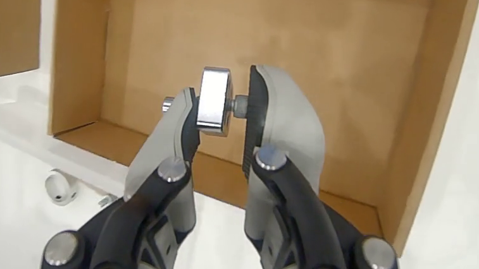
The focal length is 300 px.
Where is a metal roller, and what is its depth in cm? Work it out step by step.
Pixel: (212, 108)
Endpoints: (219, 135), (226, 69)
Span in pixels = sqrt((226 - 219)^2 + (135 - 69)^2) = 66 px
Actual span ≈ 2.7 cm
Distance from the camera = focal length * actual span / span in pixels = 300 * 2.7 / 66 = 12.3 cm
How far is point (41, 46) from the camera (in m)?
0.386
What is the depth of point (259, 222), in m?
0.092
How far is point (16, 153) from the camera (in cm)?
42.7
